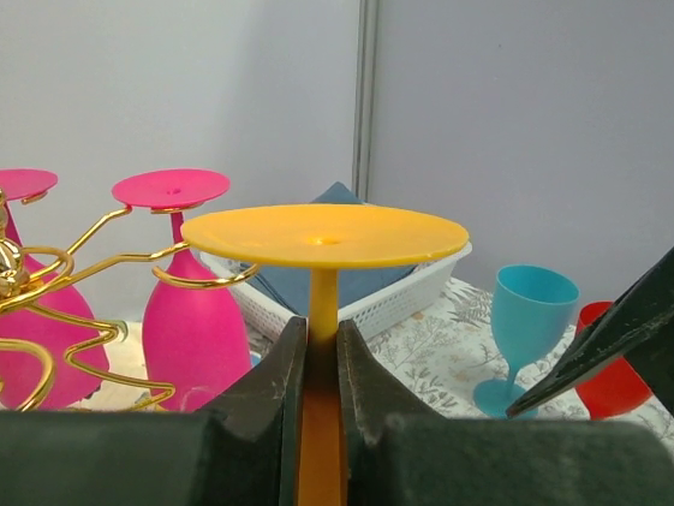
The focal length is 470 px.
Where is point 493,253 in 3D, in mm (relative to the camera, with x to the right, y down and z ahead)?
(281, 1, 846)

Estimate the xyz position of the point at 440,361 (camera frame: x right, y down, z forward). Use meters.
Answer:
(0.140, 0.147, 0.630)

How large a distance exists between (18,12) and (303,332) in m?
0.560

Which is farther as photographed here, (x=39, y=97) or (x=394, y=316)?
(x=394, y=316)

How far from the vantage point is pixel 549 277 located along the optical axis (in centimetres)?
51.6

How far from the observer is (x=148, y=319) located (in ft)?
1.091

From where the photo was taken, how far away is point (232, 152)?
0.747 m

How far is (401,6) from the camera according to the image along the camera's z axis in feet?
2.708

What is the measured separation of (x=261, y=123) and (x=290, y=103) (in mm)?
67

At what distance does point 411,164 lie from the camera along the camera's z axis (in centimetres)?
91.0

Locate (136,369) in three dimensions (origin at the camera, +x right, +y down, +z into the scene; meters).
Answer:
(-0.234, 0.136, 0.534)

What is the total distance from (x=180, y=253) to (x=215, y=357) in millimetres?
80

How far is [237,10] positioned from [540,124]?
18.97 inches

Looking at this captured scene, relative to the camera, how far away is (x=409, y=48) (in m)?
0.841

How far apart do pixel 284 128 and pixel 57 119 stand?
1.177 ft

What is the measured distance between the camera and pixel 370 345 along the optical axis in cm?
65.7

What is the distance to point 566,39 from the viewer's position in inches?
26.35

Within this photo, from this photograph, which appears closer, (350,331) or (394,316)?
(350,331)

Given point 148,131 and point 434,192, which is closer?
point 148,131

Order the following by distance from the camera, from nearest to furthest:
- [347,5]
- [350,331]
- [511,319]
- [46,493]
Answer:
[46,493] < [350,331] < [511,319] < [347,5]

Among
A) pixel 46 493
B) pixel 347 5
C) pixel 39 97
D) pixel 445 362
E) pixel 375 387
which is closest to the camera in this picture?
pixel 46 493

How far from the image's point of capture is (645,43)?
61.0 cm

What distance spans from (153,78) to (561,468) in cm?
68.6
